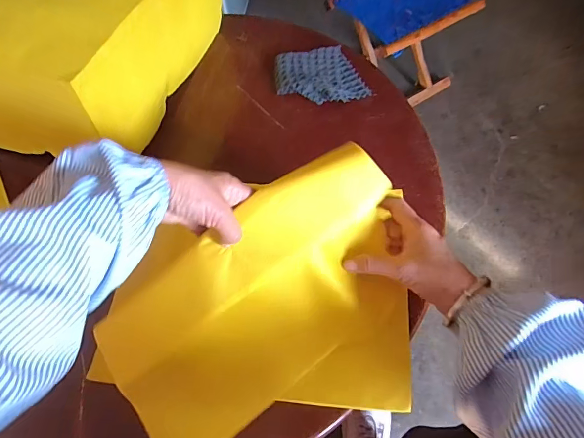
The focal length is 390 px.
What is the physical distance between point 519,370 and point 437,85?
3.781 feet

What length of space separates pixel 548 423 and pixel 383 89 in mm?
489

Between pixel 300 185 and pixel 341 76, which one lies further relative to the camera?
pixel 341 76

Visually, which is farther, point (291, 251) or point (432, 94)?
point (432, 94)

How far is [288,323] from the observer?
40.9cm

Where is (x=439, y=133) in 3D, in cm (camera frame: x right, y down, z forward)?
(46.3, -27.1, 124.3)

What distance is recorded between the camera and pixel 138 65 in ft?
1.614

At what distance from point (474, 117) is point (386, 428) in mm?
941

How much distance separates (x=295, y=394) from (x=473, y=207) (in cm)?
90.8

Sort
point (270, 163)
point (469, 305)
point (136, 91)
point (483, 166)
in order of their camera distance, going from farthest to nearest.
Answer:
point (483, 166), point (270, 163), point (136, 91), point (469, 305)

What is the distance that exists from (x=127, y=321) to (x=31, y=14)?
1.244 ft

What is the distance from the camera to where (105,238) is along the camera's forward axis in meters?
0.260

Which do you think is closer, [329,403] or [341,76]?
[329,403]

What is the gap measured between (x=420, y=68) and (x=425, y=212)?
903mm

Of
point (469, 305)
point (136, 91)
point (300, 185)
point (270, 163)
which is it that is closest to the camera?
point (469, 305)

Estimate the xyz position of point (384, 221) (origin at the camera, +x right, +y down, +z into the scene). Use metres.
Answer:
(0.106, 0.003, 0.449)

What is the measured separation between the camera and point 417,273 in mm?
380

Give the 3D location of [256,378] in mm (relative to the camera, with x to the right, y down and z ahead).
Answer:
(-39, 175, 421)

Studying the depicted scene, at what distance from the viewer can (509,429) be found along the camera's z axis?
11.63 inches

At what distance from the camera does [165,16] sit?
523 millimetres

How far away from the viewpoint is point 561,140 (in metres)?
1.301

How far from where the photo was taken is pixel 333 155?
0.380 metres

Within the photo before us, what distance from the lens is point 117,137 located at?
0.498m
